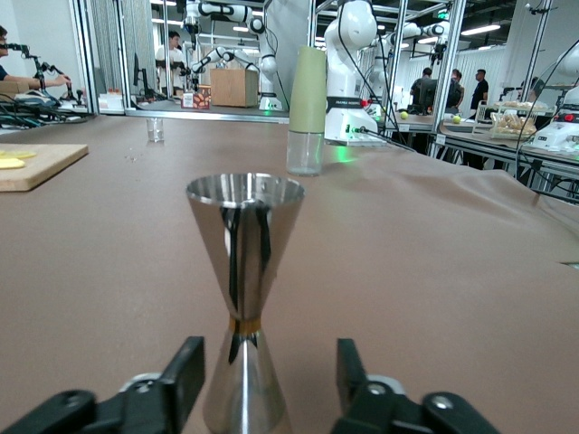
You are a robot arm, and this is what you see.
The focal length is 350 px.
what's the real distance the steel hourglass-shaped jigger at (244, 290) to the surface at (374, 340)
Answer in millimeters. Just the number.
136
